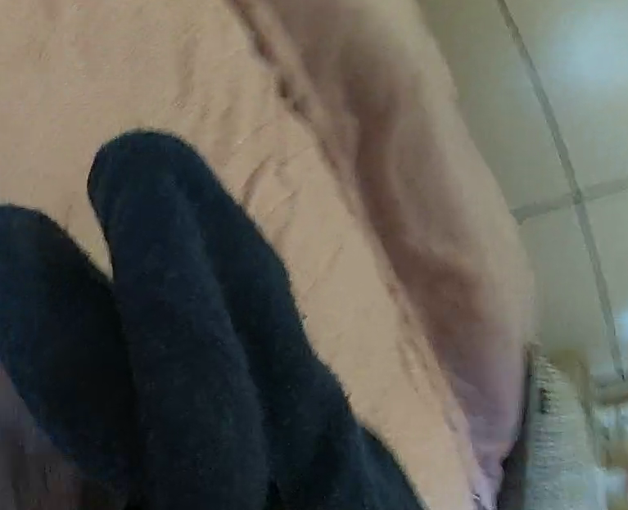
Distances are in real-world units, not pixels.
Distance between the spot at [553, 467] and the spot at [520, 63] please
The distance is about 1.460 metres.
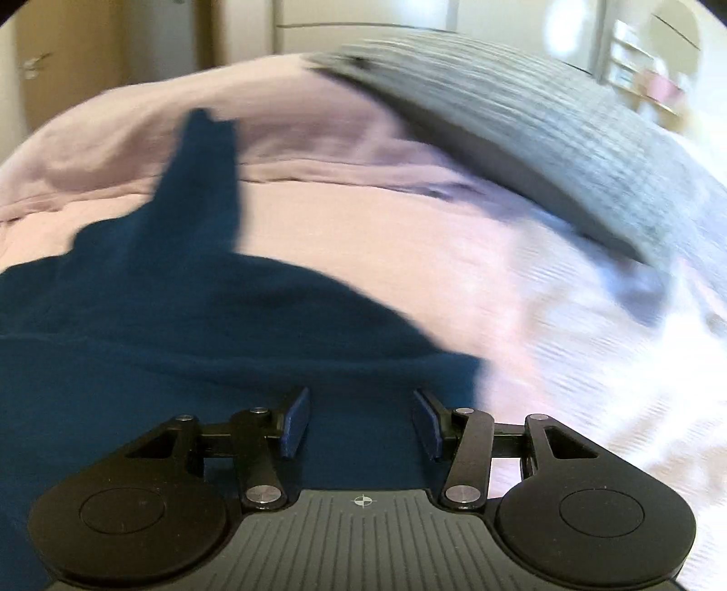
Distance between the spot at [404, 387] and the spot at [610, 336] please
The distance is about 0.141 metres.
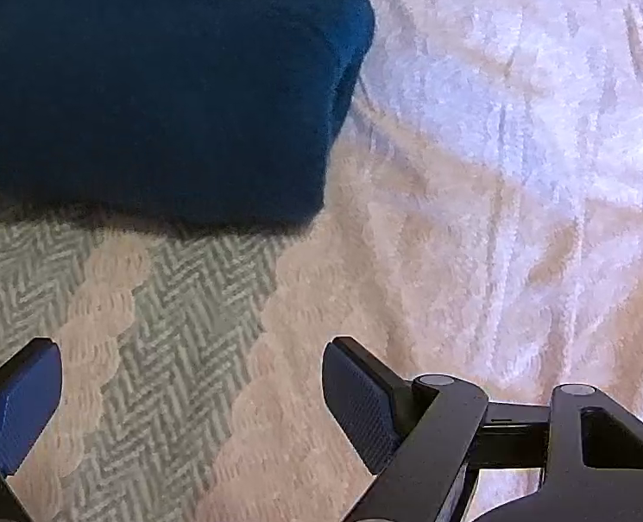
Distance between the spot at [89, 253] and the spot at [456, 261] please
The distance is about 0.208 metres.
